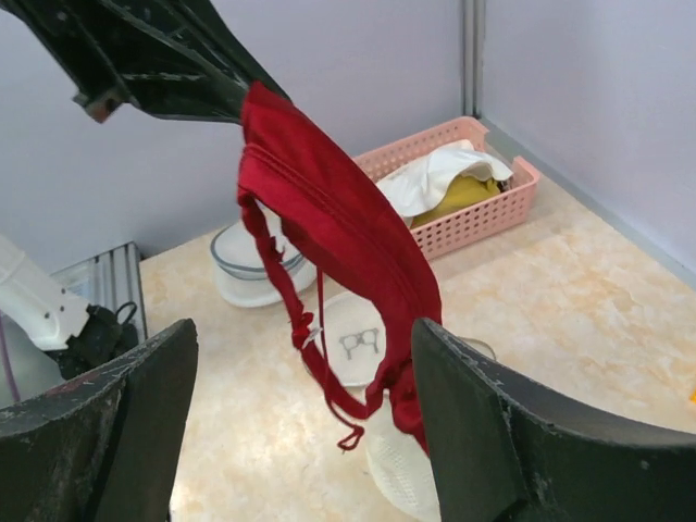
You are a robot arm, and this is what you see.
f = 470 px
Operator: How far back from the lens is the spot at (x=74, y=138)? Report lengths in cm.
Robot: Somewhere near 72.2 centimetres.
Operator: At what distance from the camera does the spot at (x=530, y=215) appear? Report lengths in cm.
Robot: Looks like 75.4 centimetres.
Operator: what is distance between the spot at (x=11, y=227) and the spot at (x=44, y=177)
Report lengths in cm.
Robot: Best guess: 11.6 centimetres.
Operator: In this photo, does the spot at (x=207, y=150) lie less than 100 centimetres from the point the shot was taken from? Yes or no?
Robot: Yes
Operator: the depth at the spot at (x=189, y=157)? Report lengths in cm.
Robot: 82.0 centimetres, roughly.
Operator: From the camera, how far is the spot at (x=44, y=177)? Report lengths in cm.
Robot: Roughly 74.0 centimetres.
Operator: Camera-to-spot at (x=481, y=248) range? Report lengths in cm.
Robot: Depth: 72.6 centimetres.
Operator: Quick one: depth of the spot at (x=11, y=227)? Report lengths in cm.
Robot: The camera is 76.8 centimetres from the spot at (x=11, y=227).
